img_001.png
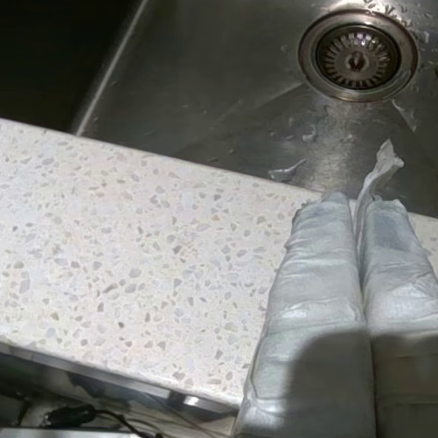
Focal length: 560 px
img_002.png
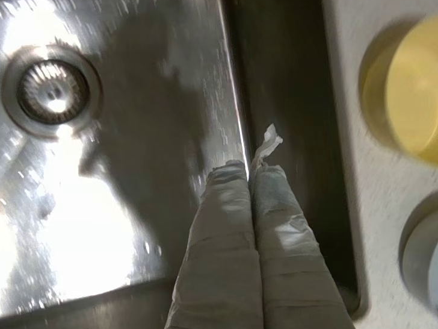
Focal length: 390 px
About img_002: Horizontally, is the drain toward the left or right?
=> Left.
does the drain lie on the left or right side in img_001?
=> Right.
